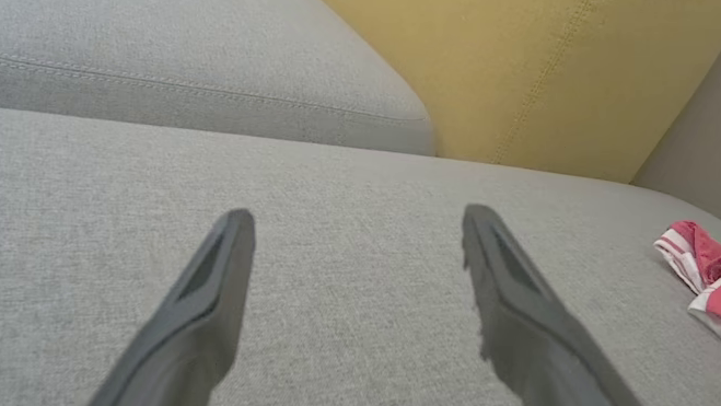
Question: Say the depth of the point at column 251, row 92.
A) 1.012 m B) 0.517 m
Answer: B) 0.517 m

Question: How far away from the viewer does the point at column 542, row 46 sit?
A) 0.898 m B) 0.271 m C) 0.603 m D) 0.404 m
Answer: C) 0.603 m

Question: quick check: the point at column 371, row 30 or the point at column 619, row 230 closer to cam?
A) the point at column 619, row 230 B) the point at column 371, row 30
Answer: A) the point at column 619, row 230

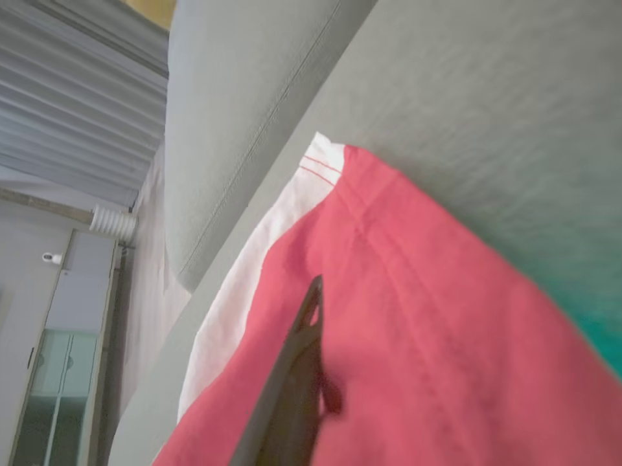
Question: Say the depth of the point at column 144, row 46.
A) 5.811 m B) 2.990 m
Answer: B) 2.990 m

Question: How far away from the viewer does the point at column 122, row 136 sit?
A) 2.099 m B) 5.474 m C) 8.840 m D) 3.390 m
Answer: D) 3.390 m

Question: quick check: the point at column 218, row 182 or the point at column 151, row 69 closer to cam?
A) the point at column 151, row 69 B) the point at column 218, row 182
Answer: B) the point at column 218, row 182

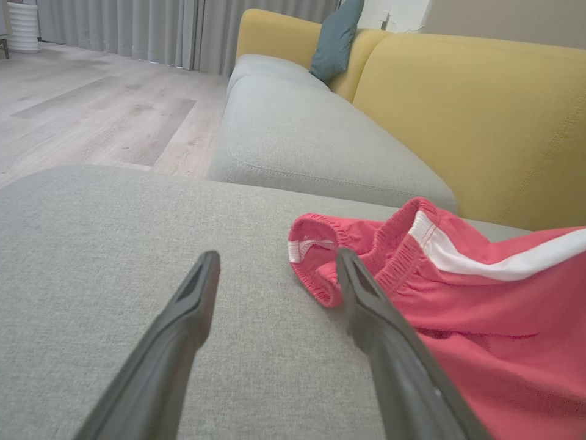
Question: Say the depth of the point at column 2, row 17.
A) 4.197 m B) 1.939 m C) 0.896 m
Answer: B) 1.939 m

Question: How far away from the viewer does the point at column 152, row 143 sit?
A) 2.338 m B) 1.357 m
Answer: B) 1.357 m

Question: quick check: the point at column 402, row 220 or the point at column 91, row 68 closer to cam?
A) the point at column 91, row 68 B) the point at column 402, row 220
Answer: B) the point at column 402, row 220

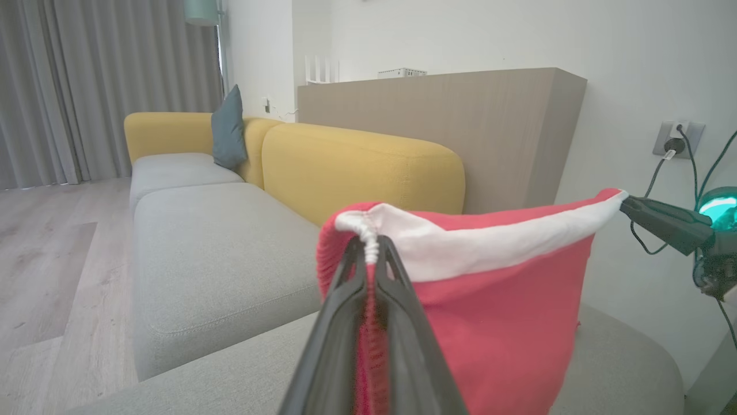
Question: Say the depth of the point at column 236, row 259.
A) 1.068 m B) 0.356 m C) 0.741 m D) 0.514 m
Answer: C) 0.741 m

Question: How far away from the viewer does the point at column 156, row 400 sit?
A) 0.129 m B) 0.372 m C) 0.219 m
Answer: B) 0.372 m

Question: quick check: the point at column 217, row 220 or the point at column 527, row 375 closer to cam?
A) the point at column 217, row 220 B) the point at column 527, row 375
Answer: B) the point at column 527, row 375

